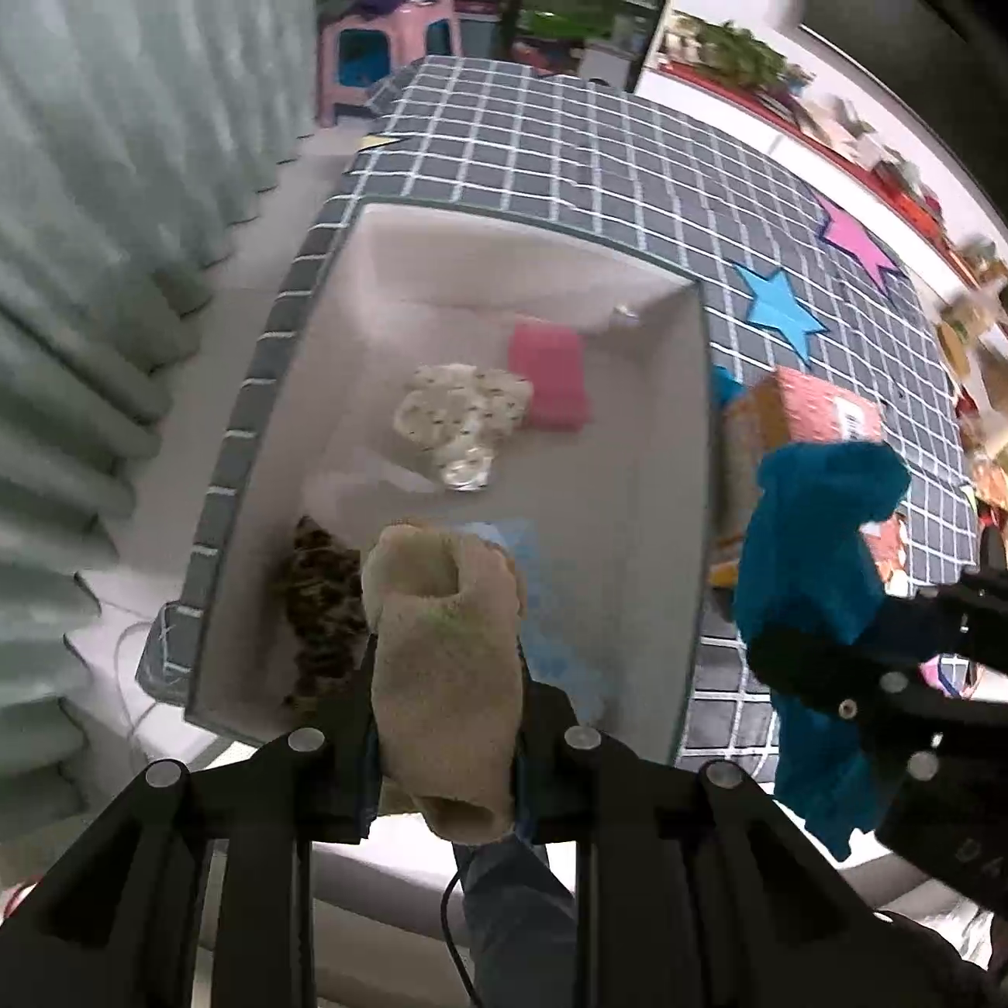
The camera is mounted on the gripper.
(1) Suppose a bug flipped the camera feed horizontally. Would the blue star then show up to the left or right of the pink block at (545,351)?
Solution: left
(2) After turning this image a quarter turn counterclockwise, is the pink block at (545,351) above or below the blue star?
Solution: below
